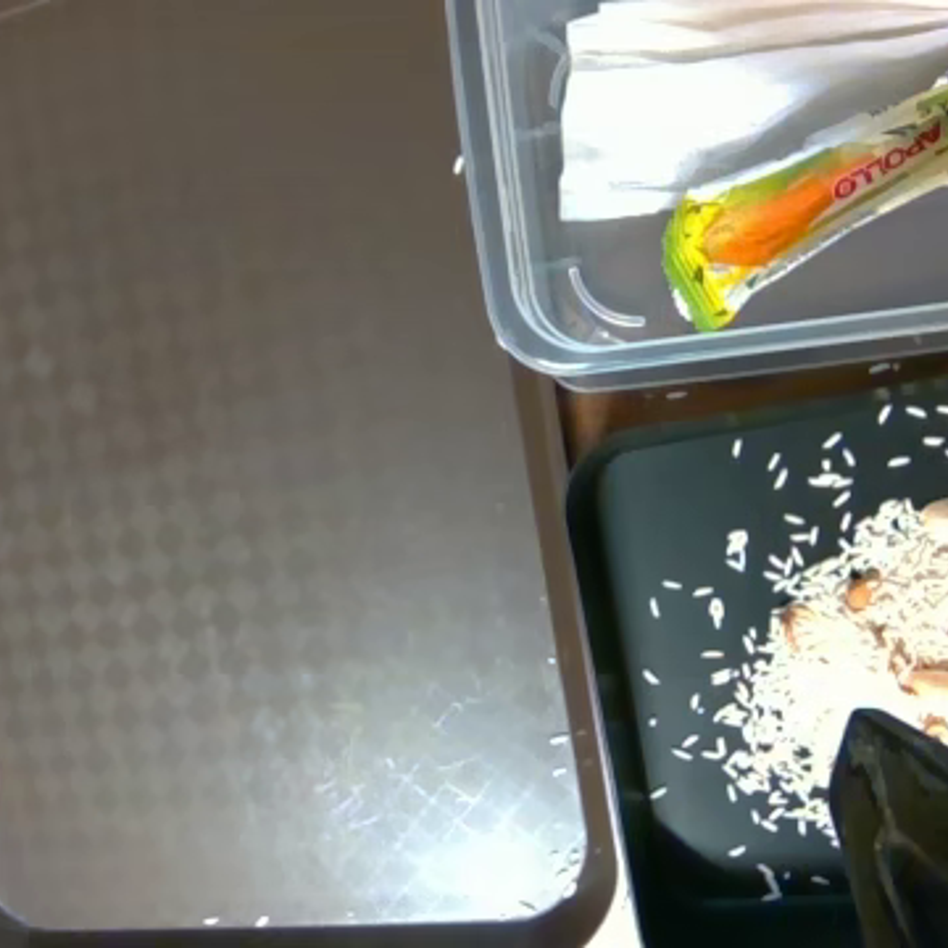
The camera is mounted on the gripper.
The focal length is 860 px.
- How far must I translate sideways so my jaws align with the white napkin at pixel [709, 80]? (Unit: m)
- 0.092 metres right
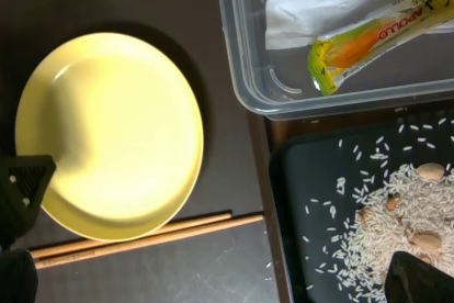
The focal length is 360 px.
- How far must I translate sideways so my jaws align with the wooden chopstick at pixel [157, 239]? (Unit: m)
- 0.046 metres left
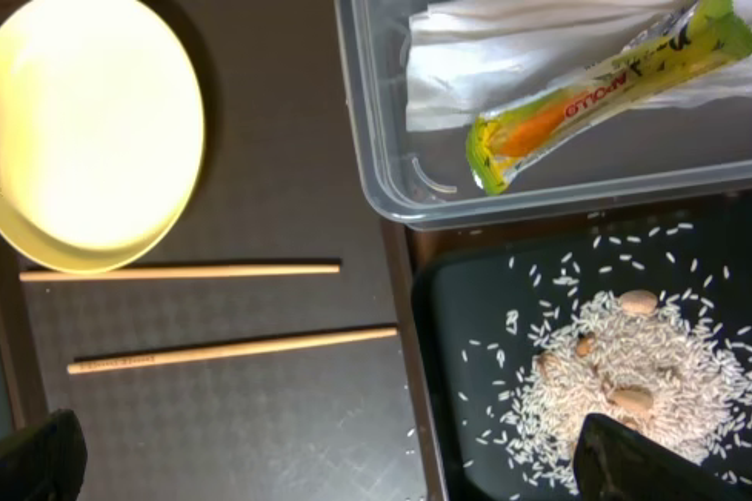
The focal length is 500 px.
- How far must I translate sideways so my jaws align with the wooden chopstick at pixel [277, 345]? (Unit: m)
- 0.031 metres left
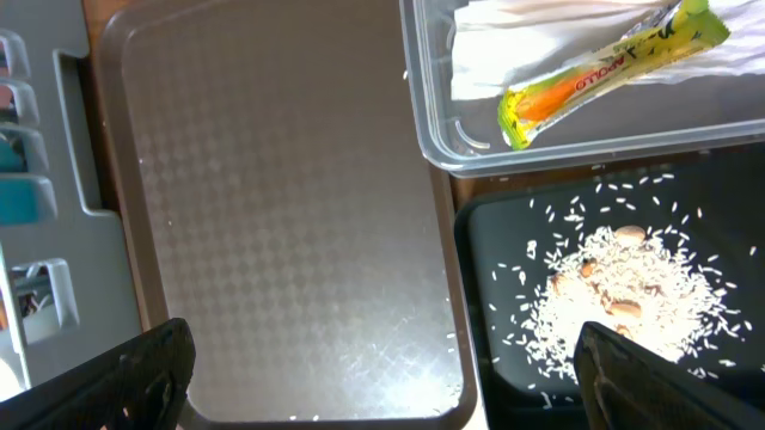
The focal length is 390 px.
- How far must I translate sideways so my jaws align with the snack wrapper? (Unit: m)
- 0.105 metres right
